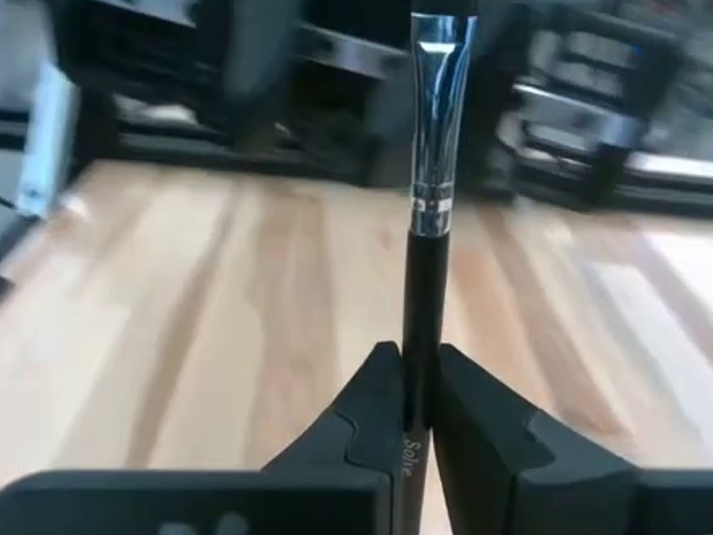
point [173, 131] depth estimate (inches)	21.7
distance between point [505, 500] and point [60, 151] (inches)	18.8
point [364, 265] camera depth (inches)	16.5
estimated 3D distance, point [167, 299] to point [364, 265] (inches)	5.9
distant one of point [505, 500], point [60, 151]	point [60, 151]
